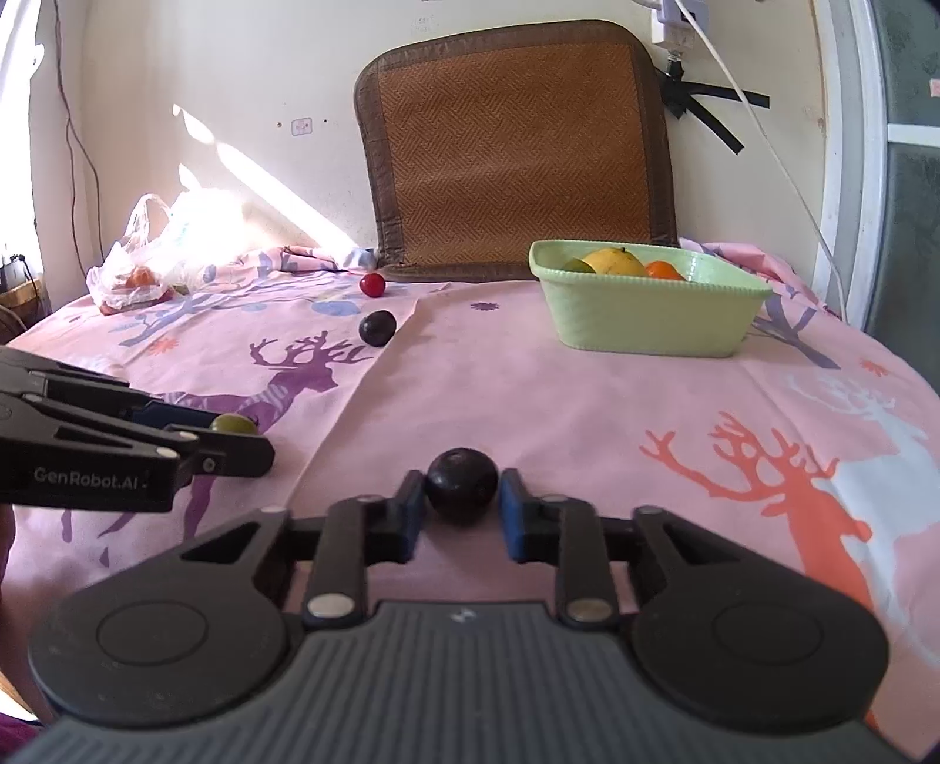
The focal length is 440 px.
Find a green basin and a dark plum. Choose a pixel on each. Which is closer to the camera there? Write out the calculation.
Green basin: pixel (647, 318), depth ≈ 25.5 cm
Dark plum: pixel (462, 483), depth ≈ 13.9 cm
Comparison: 13.9 < 25.5
Answer: dark plum
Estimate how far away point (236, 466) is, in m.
0.16
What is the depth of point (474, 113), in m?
0.48
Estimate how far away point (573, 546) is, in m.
0.07
